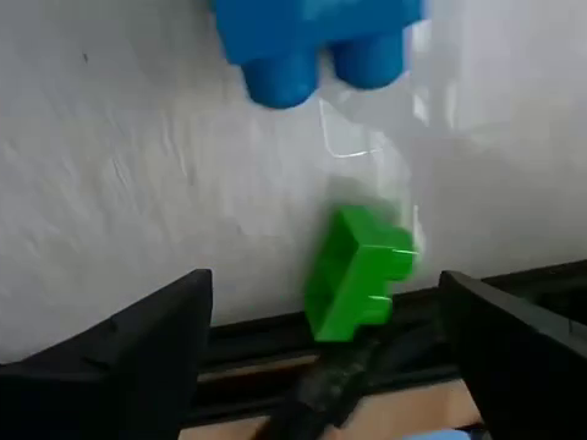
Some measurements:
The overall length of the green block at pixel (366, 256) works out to sixty-nine millimetres.
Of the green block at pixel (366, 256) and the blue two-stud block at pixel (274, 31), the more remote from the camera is the green block.
